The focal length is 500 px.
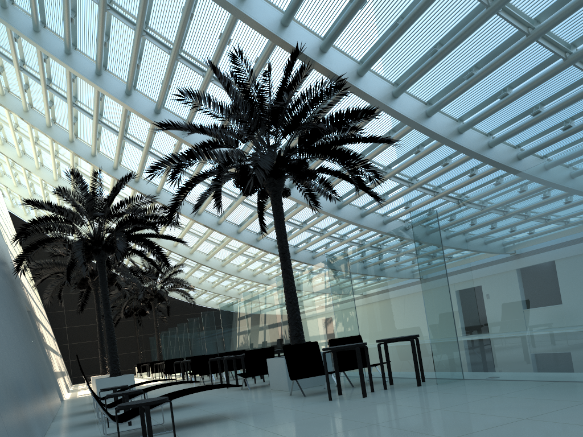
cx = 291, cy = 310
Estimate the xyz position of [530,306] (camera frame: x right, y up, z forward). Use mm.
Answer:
(3045, 56, 6328)

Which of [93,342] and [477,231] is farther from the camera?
[93,342]

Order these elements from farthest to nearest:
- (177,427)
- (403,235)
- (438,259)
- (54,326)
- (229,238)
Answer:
(54,326)
(229,238)
(403,235)
(438,259)
(177,427)

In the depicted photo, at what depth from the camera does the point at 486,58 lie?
10042 mm

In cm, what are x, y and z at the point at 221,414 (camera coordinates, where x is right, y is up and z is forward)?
(-106, -156, 748)

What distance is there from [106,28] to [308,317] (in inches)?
371

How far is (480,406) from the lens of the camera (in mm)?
5171

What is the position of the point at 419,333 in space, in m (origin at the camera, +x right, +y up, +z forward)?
(2.17, -0.38, 8.43)

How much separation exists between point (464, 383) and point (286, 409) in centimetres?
257

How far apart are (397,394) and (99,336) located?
15.5 metres

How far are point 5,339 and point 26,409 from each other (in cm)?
123

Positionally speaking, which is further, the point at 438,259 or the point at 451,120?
the point at 451,120

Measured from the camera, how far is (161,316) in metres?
35.6

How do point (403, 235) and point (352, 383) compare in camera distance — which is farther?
point (352, 383)

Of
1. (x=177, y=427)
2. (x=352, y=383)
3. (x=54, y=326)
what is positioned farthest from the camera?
(x=54, y=326)

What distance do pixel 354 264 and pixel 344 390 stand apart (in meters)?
2.86

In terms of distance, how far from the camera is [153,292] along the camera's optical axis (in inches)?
1088

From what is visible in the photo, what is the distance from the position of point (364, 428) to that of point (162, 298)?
24.0 m

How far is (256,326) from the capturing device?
50.4ft

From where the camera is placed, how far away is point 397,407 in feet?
19.3

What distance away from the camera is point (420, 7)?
29.3 feet

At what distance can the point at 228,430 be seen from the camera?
5.92 meters

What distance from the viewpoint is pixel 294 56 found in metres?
9.66
